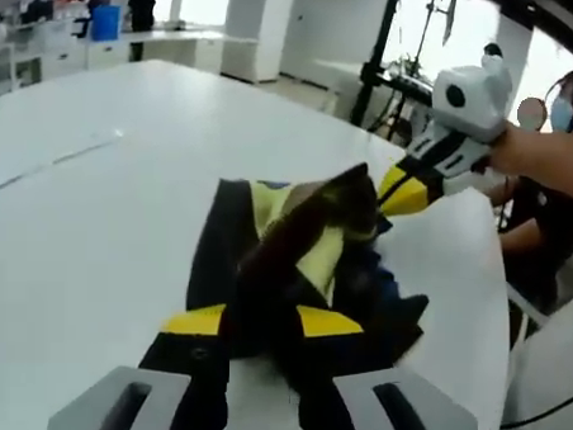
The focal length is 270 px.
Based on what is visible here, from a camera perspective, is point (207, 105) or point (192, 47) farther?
point (192, 47)

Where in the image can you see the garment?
(288, 245)

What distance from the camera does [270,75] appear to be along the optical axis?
13.113 ft

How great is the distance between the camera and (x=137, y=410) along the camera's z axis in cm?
4.8

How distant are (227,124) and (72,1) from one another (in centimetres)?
631.1

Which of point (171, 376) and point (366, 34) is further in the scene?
point (366, 34)

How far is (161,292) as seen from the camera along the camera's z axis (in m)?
0.178

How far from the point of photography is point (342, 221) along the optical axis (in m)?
0.172

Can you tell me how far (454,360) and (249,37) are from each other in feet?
14.113

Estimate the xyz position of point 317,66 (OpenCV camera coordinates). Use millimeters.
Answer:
(598, -2580, 4206)

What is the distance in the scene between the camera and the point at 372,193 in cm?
20.0

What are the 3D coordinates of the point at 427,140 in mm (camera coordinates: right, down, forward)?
(154, -76, 253)

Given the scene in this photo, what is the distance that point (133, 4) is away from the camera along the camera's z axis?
8.779 ft

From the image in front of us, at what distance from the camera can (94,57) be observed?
1464mm

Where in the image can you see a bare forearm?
(567, 162)

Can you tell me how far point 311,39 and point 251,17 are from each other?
1.260 m

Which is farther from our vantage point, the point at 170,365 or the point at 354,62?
the point at 354,62

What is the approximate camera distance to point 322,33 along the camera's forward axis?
151.94 inches

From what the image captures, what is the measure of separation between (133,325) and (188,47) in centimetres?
296.2
